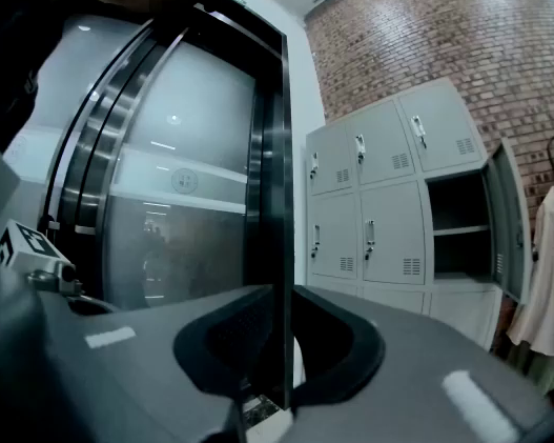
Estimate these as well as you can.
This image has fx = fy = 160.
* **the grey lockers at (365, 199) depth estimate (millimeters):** 686
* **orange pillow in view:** No.
